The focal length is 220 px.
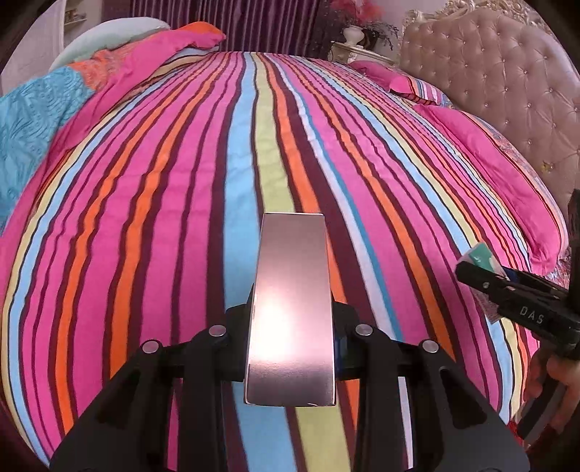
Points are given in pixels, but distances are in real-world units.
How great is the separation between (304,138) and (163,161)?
0.197 metres

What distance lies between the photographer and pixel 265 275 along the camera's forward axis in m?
0.090

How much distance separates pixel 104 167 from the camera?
0.704 ft

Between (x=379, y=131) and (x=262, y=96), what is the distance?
0.813ft

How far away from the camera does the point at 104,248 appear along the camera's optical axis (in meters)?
0.155

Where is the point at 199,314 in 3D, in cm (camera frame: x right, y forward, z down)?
(-6.5, 14.5, 5.5)

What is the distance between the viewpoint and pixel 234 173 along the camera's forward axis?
9.33 inches

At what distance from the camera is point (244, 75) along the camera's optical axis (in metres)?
0.514

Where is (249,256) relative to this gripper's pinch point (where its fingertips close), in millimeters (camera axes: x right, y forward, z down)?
(-33, 50, -19)

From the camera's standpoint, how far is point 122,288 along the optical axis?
0.141m

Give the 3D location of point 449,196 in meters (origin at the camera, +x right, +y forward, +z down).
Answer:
(0.267, 0.300, -0.068)

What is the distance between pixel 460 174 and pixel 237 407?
0.556 metres

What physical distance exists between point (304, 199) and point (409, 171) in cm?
20.7

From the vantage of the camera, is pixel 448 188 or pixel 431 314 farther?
pixel 448 188

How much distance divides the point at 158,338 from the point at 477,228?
429 mm

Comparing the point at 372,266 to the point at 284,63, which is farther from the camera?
the point at 284,63

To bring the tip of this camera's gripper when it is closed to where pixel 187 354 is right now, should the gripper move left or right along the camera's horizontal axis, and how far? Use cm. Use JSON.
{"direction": "left", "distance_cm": 3.5}

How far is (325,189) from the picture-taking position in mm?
244

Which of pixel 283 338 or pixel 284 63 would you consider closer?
pixel 283 338

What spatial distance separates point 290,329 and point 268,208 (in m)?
0.152

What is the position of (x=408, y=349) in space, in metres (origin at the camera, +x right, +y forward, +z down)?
(0.045, 0.068, 0.042)

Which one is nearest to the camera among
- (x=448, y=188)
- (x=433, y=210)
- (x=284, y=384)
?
(x=284, y=384)

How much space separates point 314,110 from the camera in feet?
1.264

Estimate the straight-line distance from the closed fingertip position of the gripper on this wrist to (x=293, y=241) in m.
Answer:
0.045

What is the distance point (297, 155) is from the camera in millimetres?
274

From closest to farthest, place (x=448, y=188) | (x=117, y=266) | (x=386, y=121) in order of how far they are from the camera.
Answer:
(x=117, y=266), (x=448, y=188), (x=386, y=121)

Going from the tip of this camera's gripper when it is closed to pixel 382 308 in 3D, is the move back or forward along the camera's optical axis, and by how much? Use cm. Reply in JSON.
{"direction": "forward", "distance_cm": 4.0}
